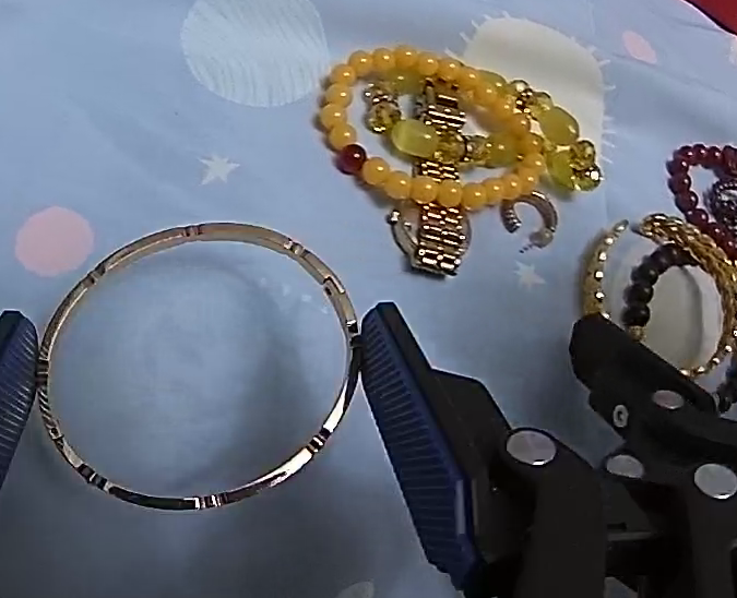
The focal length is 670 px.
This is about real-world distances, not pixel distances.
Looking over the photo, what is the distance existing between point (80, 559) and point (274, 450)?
0.05 m

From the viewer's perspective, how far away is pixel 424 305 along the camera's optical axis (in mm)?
177

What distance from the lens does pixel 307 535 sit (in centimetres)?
14.5

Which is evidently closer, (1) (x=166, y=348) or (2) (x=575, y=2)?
(1) (x=166, y=348)

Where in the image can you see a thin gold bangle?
(199, 482)

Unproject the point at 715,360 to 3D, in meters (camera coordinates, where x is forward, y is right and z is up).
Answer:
(0.192, 0.110, -0.025)

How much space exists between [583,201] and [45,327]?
0.17 metres

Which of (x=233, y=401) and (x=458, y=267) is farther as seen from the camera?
(x=458, y=267)

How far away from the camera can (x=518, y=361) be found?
181mm

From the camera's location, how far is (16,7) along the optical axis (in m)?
0.17

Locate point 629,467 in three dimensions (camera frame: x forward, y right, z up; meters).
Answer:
(0.096, 0.041, -0.027)

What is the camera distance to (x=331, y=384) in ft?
0.53

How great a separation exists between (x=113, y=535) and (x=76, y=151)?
3.79 inches

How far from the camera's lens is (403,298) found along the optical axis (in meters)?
0.18

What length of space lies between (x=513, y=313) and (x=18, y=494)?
0.434 feet

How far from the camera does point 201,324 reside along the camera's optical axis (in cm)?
15.4

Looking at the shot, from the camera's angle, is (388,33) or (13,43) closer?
(13,43)

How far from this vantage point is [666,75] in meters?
0.24
